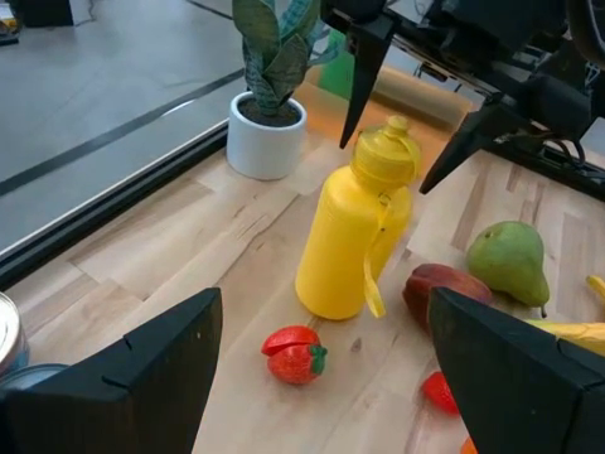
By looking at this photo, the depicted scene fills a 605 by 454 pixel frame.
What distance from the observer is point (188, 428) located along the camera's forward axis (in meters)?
0.081

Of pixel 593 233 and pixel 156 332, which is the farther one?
pixel 593 233

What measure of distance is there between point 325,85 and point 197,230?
1.052ft

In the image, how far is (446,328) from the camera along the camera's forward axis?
0.315 ft

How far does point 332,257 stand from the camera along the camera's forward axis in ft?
1.082

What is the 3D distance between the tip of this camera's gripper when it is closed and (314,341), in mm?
224

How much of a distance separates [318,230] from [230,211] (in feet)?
0.543

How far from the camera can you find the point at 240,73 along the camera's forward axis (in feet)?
8.644

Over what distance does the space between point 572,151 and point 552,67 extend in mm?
219

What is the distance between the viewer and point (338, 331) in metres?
0.380

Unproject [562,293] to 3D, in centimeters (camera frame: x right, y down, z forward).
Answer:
(30.5, 7.8, 48.2)

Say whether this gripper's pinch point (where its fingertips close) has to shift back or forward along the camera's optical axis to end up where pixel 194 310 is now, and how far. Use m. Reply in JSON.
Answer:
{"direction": "back", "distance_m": 0.022}

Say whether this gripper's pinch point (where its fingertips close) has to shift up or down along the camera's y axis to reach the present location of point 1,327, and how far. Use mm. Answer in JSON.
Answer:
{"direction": "down", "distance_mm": 49}

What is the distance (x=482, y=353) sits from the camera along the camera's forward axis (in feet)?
0.268

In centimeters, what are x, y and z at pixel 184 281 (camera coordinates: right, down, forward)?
(-11.2, 5.2, 38.4)

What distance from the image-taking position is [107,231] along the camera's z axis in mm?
407

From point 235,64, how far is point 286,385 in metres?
2.703

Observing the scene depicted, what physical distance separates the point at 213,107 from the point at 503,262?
6.874ft

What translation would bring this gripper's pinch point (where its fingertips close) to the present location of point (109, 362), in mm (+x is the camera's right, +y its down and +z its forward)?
(-38, 2, -46)

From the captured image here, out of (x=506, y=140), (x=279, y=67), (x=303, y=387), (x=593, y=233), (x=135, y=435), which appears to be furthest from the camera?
(x=506, y=140)

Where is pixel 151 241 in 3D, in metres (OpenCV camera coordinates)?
(-0.153, 0.015, 0.409)

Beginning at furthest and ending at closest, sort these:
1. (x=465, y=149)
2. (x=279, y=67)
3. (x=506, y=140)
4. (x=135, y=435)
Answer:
(x=506, y=140) > (x=279, y=67) > (x=465, y=149) > (x=135, y=435)

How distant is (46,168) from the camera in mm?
1660

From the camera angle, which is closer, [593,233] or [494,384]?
[494,384]

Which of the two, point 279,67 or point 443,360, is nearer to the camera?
point 443,360

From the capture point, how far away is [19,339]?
10.78 inches

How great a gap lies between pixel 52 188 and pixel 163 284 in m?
1.506
